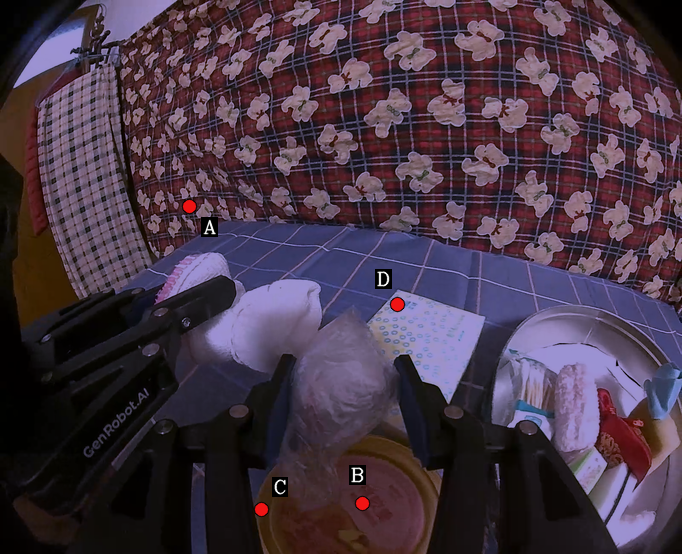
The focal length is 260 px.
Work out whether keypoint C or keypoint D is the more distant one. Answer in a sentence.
Seen from the camera, of keypoint C and keypoint D the further one is keypoint D.

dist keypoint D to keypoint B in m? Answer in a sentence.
The straight-line distance between keypoint D and keypoint B is 0.166 m.

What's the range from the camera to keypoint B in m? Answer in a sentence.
From the look of it, keypoint B is 0.104 m from the camera.

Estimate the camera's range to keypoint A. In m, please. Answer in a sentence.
The estimated depth of keypoint A from the camera is 0.687 m.

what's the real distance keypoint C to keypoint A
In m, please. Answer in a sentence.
Keypoint A lies at a distance from keypoint C of about 0.830 m.

